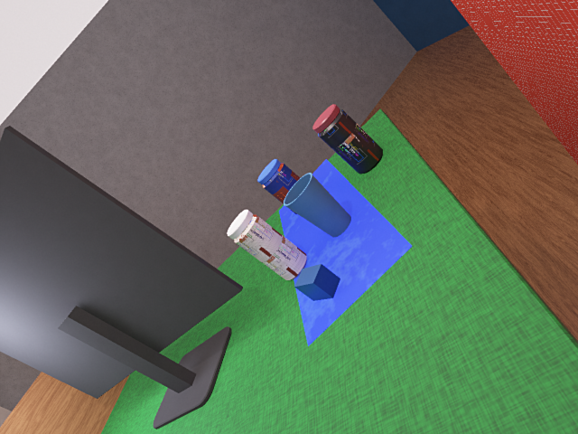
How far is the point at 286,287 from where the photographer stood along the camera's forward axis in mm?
683

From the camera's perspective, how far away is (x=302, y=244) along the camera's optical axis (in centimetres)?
75.7

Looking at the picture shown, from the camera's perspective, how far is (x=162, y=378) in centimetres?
71.7

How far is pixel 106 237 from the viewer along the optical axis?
0.54 m

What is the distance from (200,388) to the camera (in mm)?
676

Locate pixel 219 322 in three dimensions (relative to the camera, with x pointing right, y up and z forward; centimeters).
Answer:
(-16.8, -25.3, 85.5)

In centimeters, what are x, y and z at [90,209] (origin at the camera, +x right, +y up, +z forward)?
(-28.3, 1.1, 50.8)

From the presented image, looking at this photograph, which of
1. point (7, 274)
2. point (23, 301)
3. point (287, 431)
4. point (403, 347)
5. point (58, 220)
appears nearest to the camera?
point (403, 347)

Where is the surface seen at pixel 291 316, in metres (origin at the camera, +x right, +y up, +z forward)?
(0.004, -0.168, 0.600)

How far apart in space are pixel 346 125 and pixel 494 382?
503 millimetres

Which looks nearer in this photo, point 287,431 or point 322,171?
point 287,431

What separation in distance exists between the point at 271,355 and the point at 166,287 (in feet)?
0.67

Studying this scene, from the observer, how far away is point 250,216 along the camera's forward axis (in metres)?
0.64

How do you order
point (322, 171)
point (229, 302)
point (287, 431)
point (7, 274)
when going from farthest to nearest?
point (322, 171) > point (229, 302) > point (7, 274) > point (287, 431)

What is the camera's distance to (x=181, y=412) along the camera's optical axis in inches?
26.57

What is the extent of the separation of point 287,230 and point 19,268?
1.768 ft

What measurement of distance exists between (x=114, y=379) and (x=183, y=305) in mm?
369

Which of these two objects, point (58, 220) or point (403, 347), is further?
point (58, 220)

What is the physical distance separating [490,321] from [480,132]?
81.53 inches

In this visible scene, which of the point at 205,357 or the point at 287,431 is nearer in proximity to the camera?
the point at 287,431

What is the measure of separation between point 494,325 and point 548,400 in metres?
0.07

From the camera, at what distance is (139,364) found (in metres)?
0.70

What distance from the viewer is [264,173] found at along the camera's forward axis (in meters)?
0.86
